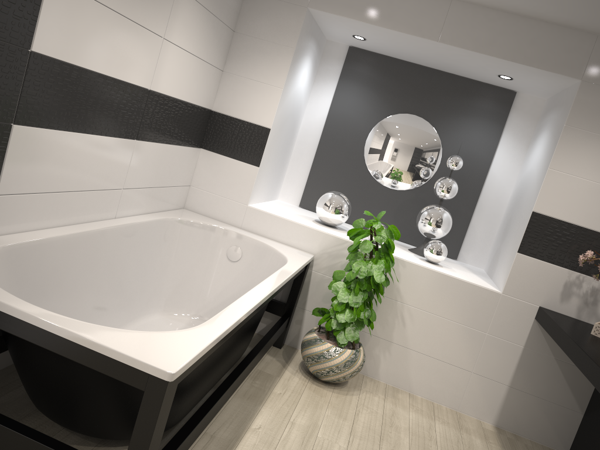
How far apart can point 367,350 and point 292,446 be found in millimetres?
1182

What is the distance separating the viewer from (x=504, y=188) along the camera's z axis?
409 centimetres

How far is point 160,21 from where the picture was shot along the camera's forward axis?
267 cm

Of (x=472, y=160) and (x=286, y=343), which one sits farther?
(x=472, y=160)

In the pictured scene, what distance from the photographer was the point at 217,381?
2677mm

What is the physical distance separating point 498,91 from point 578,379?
7.02ft

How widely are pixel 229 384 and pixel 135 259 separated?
1.05m

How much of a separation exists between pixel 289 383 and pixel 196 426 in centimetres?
119

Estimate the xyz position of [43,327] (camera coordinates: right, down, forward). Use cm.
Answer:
(-74, 35, 151)

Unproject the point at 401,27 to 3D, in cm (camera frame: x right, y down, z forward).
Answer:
(66, -117, 336)

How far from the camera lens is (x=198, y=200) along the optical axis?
372 cm

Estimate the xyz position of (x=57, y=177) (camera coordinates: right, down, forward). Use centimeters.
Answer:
(-107, -13, 229)

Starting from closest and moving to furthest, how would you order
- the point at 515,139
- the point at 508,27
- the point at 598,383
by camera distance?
the point at 598,383
the point at 508,27
the point at 515,139

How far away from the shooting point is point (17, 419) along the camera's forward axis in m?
2.07

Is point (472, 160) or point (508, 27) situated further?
point (472, 160)

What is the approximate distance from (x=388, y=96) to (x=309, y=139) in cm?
73

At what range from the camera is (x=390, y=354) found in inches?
138

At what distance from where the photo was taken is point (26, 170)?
2.09m

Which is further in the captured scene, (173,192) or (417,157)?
(417,157)

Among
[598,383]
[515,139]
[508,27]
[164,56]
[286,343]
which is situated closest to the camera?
[598,383]

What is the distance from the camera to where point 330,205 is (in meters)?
3.74

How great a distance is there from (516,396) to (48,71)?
10.6 feet

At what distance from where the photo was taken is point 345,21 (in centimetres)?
354
